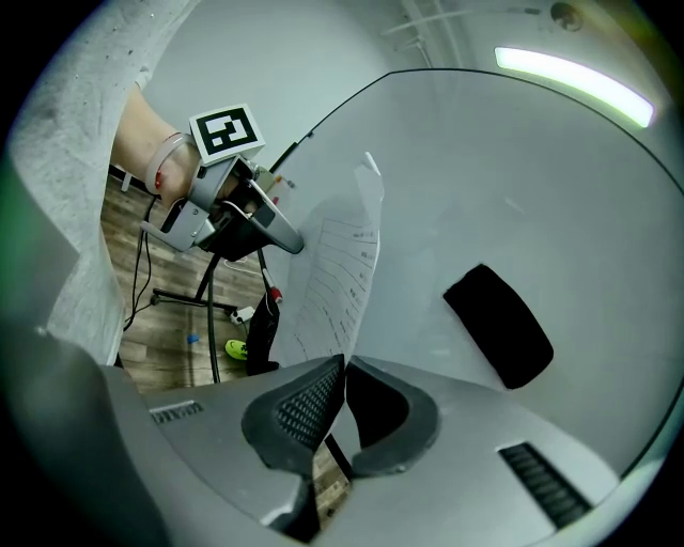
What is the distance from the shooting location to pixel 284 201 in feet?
1.427

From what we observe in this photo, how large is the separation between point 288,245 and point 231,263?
5.718 ft

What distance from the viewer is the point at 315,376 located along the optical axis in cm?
7.3

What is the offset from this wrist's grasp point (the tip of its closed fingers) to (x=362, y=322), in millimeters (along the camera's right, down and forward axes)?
(32, 9, 93)

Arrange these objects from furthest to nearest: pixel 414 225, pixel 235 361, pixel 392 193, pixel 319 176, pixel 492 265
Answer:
pixel 235 361 → pixel 319 176 → pixel 392 193 → pixel 414 225 → pixel 492 265

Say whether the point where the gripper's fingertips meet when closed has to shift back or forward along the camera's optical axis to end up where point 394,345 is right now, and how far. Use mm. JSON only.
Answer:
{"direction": "forward", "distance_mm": 61}

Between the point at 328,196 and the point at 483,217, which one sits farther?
the point at 328,196

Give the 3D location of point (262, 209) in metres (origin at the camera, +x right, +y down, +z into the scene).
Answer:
(-0.085, -0.067, 0.154)

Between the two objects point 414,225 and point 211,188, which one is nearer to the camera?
point 211,188

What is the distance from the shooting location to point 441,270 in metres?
0.161

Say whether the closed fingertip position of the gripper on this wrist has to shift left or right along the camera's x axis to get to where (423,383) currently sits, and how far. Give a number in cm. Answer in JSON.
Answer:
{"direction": "right", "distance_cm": 4.5}

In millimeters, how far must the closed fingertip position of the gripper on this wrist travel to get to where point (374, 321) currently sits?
95

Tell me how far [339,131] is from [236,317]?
1342mm

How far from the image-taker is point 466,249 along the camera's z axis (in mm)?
152

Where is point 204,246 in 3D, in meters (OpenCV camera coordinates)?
(-0.170, -0.034, 0.161)

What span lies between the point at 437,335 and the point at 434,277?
0.206 ft

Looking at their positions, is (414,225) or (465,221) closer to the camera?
(465,221)

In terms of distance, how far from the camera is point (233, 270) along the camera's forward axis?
1.480m

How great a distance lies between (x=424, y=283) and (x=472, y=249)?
66 millimetres

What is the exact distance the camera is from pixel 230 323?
1079 mm

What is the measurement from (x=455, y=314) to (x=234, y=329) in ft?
4.528

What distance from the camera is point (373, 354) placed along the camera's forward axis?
7.04 inches

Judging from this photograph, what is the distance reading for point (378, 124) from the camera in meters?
0.313

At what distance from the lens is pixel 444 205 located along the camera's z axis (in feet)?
0.584

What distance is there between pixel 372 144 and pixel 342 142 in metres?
0.124

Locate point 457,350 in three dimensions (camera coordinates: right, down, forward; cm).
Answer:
(11.3, 7.6, 13.1)

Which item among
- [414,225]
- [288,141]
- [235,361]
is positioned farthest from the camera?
[288,141]
